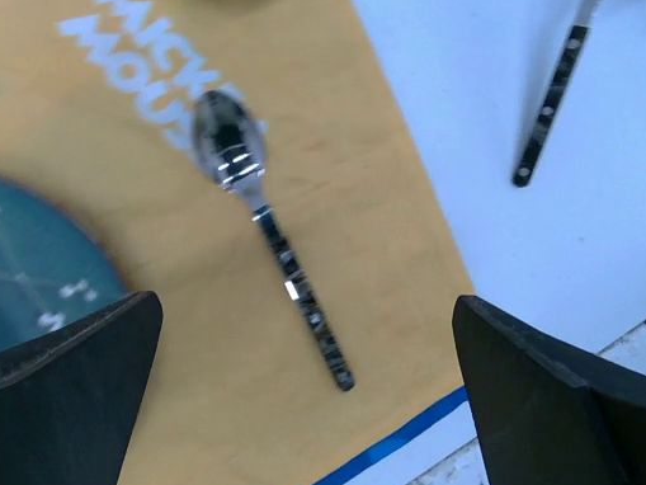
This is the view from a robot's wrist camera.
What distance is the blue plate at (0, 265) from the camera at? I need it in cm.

About 27.2cm from the camera.

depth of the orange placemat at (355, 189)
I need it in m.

Roughly 0.339m from the viewpoint.

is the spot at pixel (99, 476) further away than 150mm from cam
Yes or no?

no

